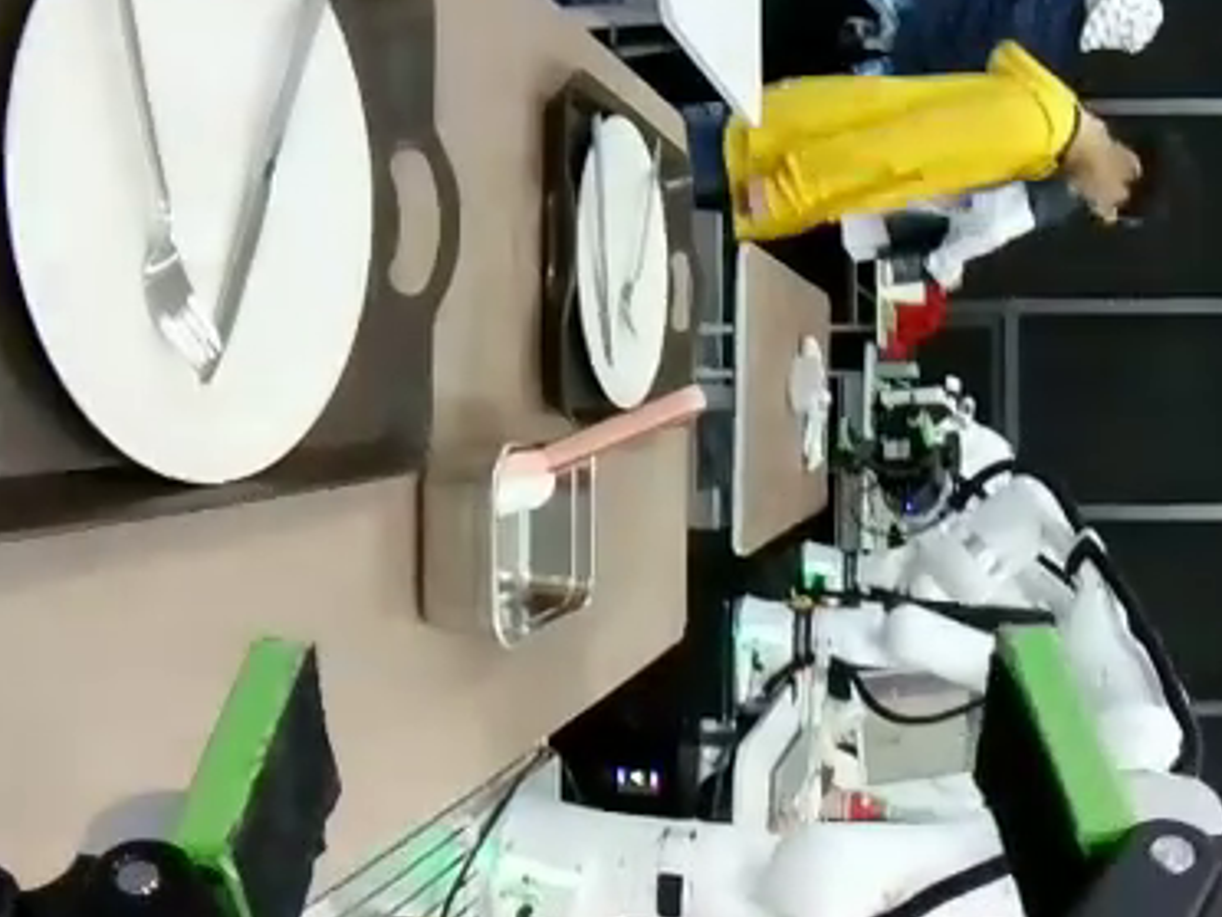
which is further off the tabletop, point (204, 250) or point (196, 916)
point (196, 916)
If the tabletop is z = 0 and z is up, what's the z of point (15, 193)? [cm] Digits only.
2.0
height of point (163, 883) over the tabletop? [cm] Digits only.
26.0
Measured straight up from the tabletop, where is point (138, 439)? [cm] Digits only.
1.9
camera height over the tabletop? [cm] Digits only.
33.2
